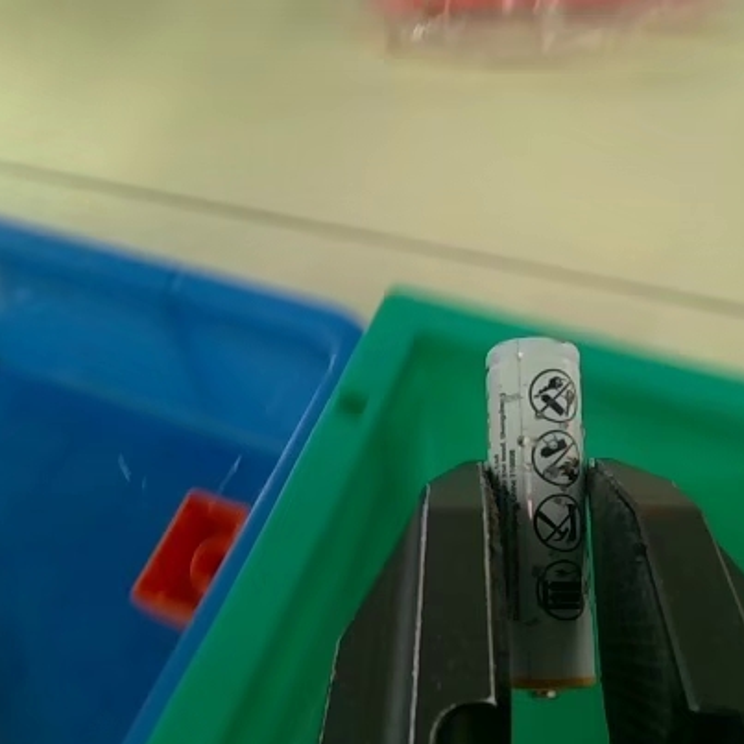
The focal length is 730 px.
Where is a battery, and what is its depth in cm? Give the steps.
Location: (536, 392)
Edge pixels: (531, 338), (549, 690)
Size in pixels = √((549 − 531)² + (690 − 338)²) = 352 px
Real size ≈ 4.6 cm
Distance from the camera = focal length × real size / size in pixels = 730 × 4.6 / 352 = 9.5 cm
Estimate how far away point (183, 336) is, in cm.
20.7
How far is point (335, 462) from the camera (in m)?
0.15
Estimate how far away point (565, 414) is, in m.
0.10
